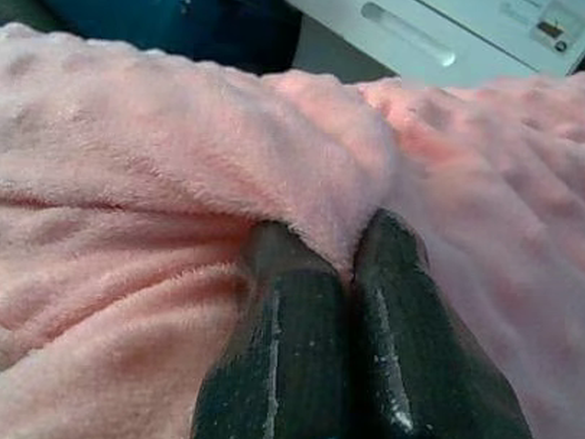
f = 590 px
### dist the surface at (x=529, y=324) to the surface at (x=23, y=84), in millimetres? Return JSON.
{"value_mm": 135}

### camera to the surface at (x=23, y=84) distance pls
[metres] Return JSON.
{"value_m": 0.146}

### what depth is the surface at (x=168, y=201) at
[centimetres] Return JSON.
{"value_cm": 10.8}

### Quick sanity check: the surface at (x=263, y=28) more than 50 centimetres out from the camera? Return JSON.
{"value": true}

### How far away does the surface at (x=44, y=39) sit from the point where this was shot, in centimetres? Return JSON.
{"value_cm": 16.9}

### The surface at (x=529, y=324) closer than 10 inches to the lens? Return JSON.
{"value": true}

